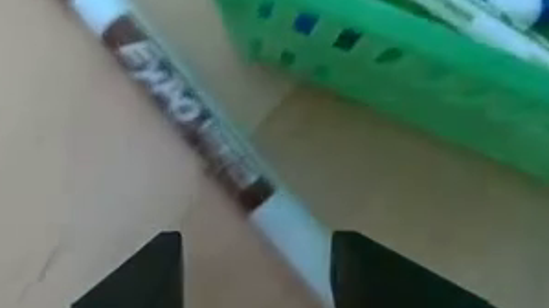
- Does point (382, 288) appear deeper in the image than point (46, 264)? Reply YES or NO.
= NO
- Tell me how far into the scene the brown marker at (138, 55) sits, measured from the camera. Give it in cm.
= 12.5
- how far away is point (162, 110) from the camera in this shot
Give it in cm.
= 12.8
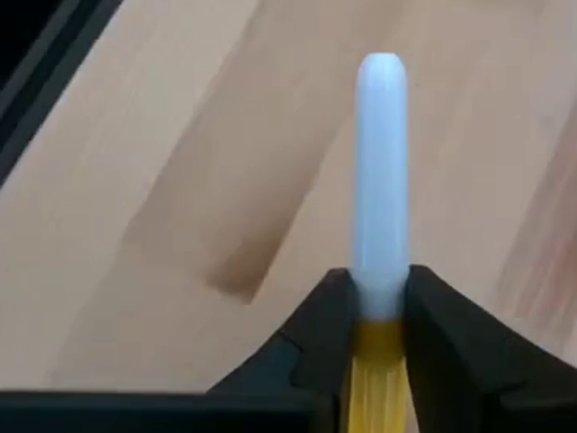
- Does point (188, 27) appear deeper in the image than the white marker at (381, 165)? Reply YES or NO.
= YES
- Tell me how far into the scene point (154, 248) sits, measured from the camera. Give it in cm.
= 16.6
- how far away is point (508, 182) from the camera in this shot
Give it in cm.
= 16.4
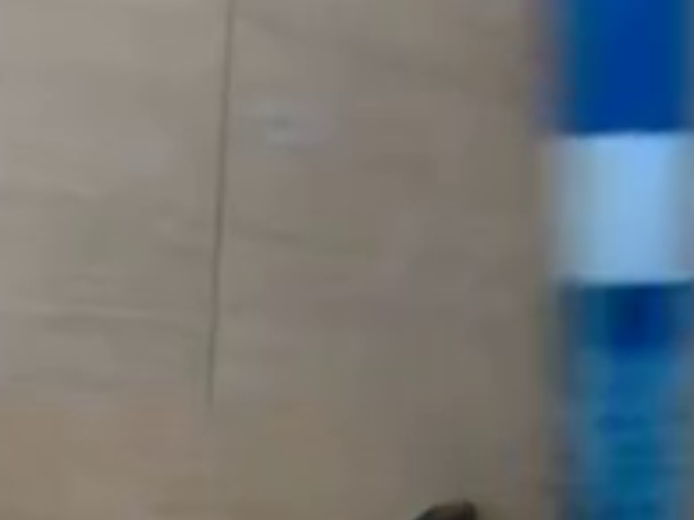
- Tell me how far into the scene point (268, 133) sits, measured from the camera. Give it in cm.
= 10.9
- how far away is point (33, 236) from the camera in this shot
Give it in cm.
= 11.3
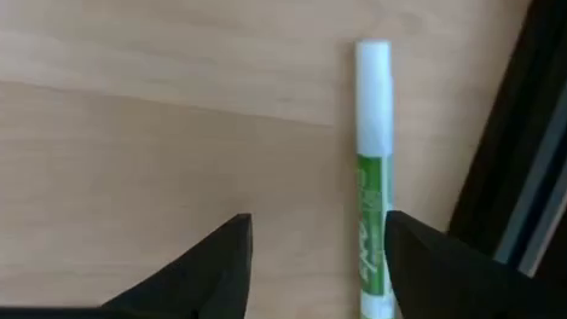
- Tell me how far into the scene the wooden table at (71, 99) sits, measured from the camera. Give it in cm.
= 9.4
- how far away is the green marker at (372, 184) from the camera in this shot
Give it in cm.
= 12.3
